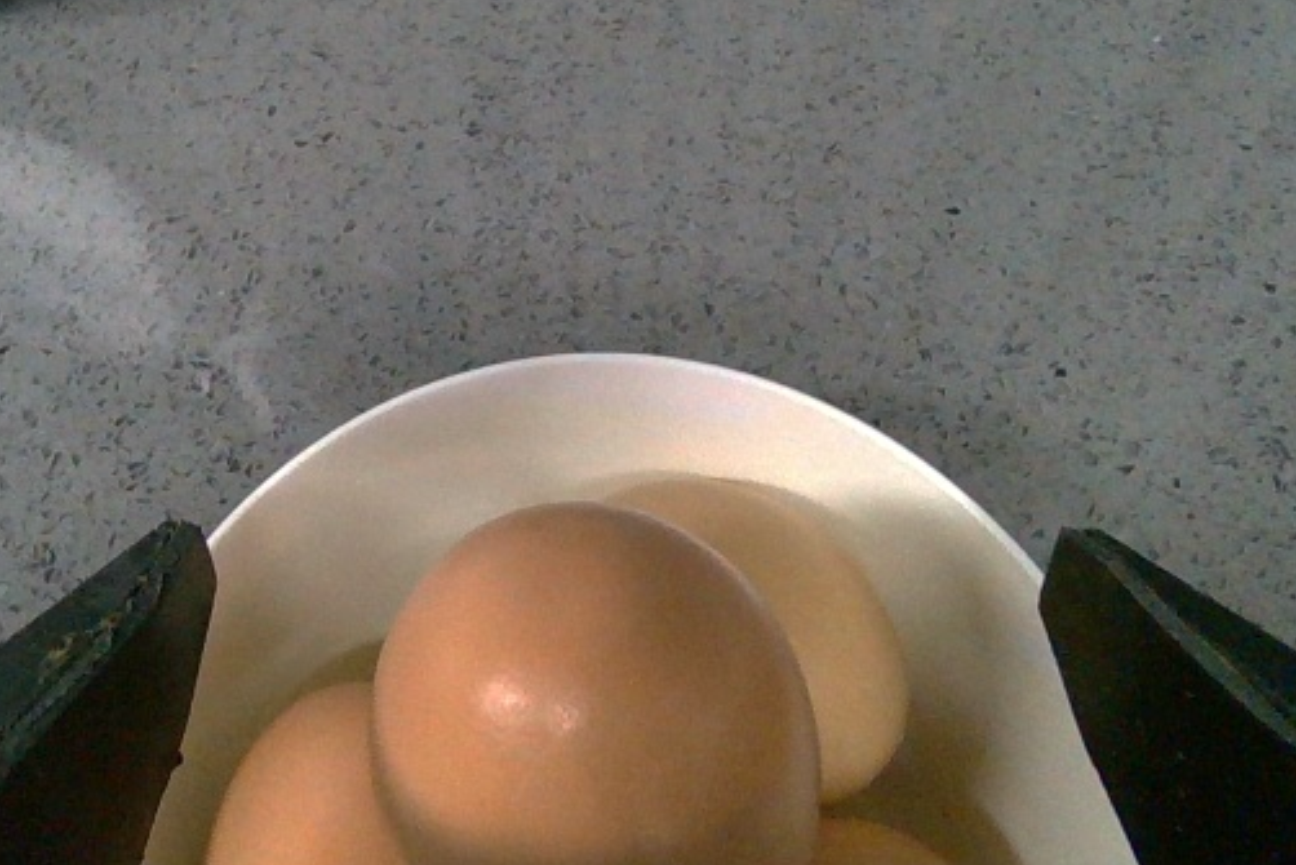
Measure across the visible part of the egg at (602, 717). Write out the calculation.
Real span ≈ 3.8 cm
Edge pixels: (375, 717), (811, 717)
Span in the image = 811 − 375 = 436 px
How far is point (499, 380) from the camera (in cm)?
14.1
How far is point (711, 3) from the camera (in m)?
0.268
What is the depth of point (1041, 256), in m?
0.210
